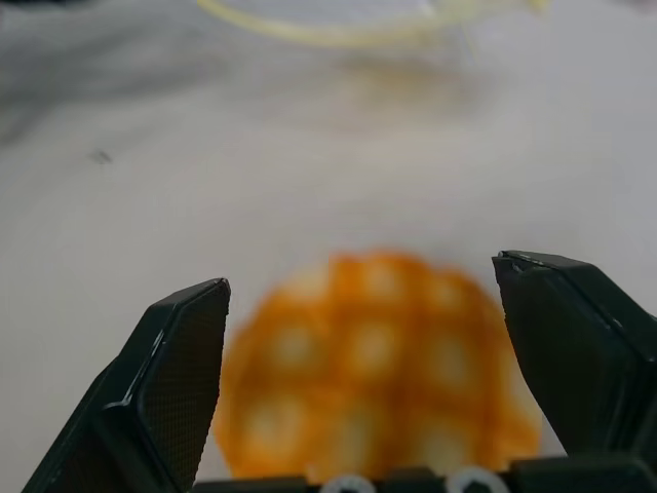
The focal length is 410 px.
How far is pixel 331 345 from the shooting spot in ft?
0.387

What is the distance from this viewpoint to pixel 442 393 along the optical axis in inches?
4.33

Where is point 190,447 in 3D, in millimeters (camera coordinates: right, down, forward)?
(-24, 36, 73)

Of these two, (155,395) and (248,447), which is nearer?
(155,395)

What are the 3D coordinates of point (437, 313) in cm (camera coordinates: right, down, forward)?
(3.4, 2.0, 12.0)

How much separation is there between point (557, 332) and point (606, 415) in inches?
0.59

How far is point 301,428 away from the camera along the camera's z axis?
0.105 meters

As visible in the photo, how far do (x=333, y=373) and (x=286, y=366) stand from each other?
13 millimetres

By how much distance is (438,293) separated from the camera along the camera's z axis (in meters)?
0.125

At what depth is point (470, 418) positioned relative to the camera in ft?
0.350

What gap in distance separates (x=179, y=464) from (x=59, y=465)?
19 mm

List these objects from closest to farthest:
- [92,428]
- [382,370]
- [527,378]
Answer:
[92,428]
[527,378]
[382,370]

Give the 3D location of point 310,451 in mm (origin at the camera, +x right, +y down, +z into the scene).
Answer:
(-3, 52, 102)

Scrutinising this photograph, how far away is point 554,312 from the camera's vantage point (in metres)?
0.073

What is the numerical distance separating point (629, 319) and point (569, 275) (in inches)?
0.49

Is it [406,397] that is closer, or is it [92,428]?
[92,428]

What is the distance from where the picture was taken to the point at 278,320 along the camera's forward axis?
0.124 metres

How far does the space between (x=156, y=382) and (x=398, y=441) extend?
67mm

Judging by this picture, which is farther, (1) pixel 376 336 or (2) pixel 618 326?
(1) pixel 376 336

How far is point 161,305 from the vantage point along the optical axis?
0.077m

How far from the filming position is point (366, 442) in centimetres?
10.3

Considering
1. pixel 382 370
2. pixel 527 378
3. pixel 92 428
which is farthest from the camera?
pixel 382 370
